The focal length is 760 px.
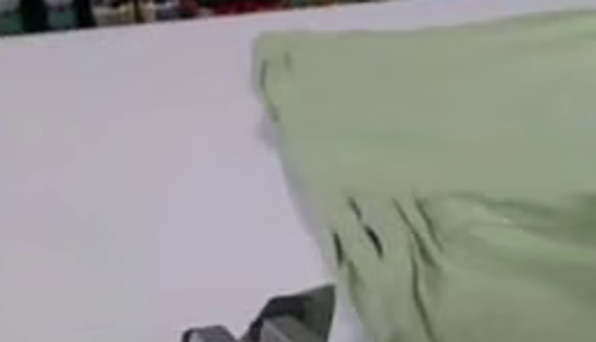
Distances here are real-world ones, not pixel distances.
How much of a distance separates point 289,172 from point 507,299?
12.9cm

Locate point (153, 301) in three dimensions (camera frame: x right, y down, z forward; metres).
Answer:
(-0.053, 0.049, 0.311)

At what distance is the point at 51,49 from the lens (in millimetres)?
499

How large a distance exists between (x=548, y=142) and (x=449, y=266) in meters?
0.11

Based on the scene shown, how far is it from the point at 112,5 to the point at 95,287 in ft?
3.19

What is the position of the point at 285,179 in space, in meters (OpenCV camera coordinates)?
(-0.004, 0.003, 0.371)

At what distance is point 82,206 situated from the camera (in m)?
0.36

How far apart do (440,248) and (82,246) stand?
5.86 inches

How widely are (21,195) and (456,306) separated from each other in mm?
205

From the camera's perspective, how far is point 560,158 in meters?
0.37

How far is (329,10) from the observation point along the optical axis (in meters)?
0.54

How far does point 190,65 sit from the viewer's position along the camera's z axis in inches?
18.67

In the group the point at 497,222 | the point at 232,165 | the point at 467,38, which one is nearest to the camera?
the point at 497,222

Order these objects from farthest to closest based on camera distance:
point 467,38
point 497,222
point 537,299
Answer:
point 467,38
point 497,222
point 537,299

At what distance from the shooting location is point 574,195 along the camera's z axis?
33.4 cm

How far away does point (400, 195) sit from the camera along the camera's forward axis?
0.35 m

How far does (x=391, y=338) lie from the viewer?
28.0cm

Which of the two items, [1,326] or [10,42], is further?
[10,42]

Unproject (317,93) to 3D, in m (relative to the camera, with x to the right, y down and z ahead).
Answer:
(0.012, -0.043, 0.431)

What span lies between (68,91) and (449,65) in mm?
216

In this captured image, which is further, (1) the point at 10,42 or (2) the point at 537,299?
(1) the point at 10,42

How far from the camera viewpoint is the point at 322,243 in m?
0.33
